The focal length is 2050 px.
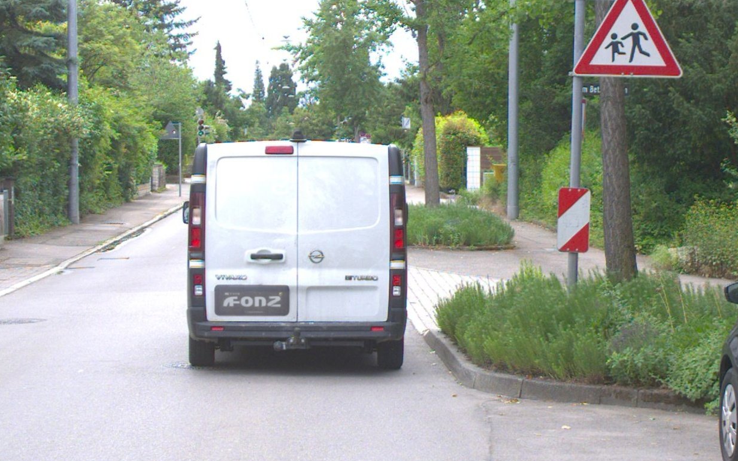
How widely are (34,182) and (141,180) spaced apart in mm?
26180

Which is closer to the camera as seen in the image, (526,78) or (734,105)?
(734,105)

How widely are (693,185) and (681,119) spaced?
1.92 meters

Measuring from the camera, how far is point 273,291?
16.3 meters

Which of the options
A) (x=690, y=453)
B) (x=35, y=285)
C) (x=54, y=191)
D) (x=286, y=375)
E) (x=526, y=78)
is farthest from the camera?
(x=526, y=78)

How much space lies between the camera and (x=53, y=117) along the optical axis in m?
44.6

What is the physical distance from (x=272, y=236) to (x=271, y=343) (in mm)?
847

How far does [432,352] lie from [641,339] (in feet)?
15.8

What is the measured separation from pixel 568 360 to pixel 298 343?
232cm

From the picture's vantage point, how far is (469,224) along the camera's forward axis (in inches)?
1544

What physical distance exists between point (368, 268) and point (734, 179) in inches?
986

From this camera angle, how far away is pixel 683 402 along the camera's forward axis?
46.7ft

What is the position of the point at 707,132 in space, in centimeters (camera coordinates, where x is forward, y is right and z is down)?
(3917, 643, -185)

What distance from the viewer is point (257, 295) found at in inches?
644

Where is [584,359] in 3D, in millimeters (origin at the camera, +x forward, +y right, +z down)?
(15078, 1580, 938)

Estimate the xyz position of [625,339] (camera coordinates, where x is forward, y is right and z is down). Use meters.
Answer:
(14.95, 1.86, 0.78)

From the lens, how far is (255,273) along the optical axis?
16354 millimetres

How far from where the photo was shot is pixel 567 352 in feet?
49.8

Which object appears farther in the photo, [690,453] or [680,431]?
[680,431]

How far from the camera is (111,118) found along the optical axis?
178 ft

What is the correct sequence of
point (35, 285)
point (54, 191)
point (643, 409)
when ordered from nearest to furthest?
point (643, 409) → point (35, 285) → point (54, 191)

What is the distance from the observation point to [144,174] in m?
71.0
